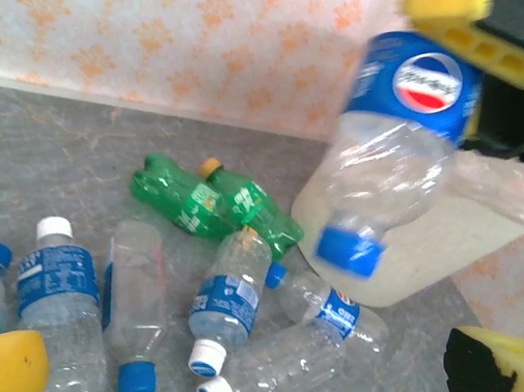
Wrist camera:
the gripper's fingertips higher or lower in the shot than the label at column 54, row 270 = lower
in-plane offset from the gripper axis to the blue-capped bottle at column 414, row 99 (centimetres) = 7.4 to the right and 3.4 up
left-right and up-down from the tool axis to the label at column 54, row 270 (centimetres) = 15.4 to the left and 12.4 down
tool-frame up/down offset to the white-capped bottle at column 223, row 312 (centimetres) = 19.1 down
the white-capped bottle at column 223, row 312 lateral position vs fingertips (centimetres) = 1.8 to the left
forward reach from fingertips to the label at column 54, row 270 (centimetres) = 20.1
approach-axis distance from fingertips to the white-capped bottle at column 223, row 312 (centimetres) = 22.9
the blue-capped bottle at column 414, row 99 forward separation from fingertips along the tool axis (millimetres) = 110
